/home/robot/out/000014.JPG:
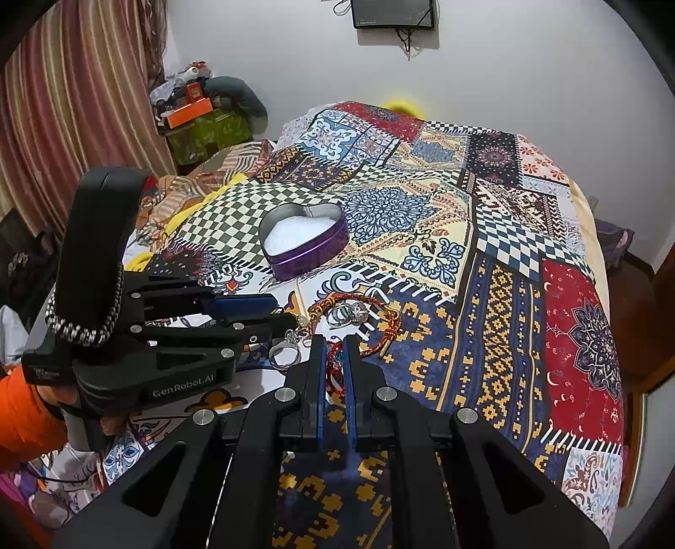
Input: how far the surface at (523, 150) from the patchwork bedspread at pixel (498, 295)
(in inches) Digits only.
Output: 21.7
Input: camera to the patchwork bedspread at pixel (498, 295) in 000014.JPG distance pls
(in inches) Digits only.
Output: 7.9
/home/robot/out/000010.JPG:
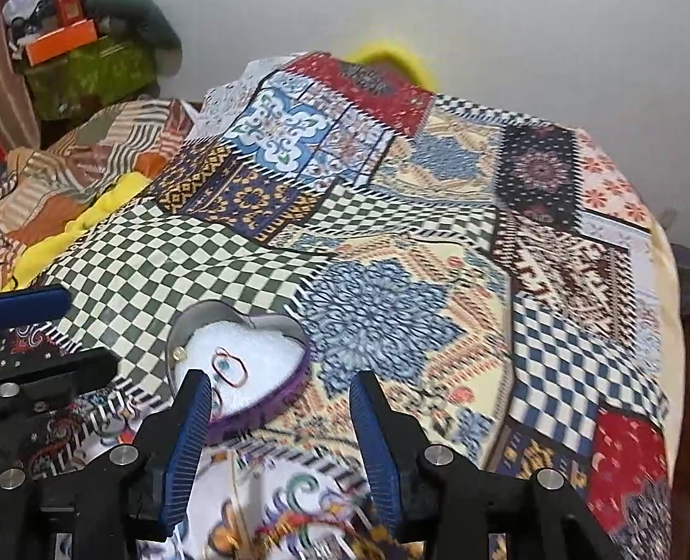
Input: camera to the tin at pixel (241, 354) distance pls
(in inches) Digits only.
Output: 10.0
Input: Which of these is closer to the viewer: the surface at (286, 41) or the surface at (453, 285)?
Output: surface at (453, 285)
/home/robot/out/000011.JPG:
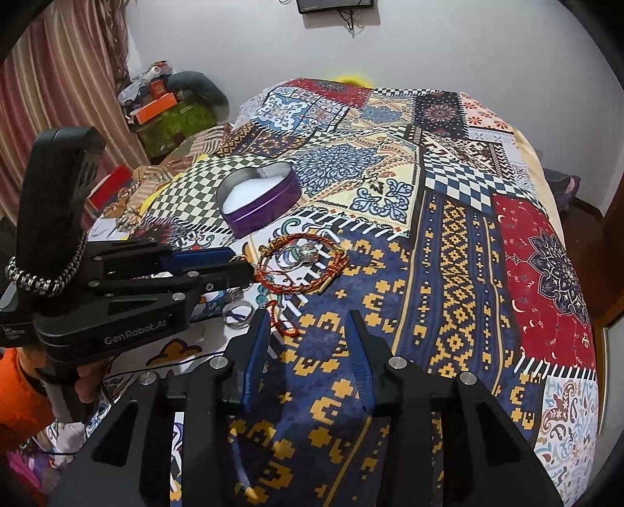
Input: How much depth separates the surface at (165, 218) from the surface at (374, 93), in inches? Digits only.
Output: 11.0
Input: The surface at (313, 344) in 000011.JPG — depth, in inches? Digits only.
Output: 4.9
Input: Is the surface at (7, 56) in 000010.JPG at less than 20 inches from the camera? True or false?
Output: false
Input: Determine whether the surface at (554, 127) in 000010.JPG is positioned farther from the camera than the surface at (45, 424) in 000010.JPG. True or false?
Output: true
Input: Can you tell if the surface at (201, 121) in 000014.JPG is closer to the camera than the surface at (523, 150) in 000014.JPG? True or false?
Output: false
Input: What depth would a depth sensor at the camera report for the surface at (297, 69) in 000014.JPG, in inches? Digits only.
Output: 45.6
